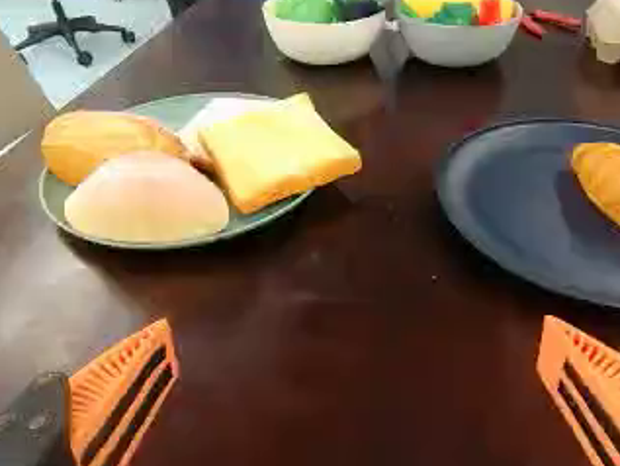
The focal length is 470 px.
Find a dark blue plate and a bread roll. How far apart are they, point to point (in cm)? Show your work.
Dark blue plate: at (495, 228), depth ≈ 37.1 cm
Bread roll: at (108, 139), depth ≈ 38.1 cm
Gap in the image plane ≈ 32.3 cm
Depth gap = 38.1 − 37.1 = 1.0 cm
Total distance = √(gap in the image plane² + depth gap²) = √(32.3² + 1.0²) = 32.3 cm
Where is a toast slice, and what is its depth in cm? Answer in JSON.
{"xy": [276, 153], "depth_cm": 39.5}
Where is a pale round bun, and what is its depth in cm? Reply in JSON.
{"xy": [147, 198], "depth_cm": 32.7}
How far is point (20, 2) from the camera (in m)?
3.41
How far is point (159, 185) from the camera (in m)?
0.33
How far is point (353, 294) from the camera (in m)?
0.33
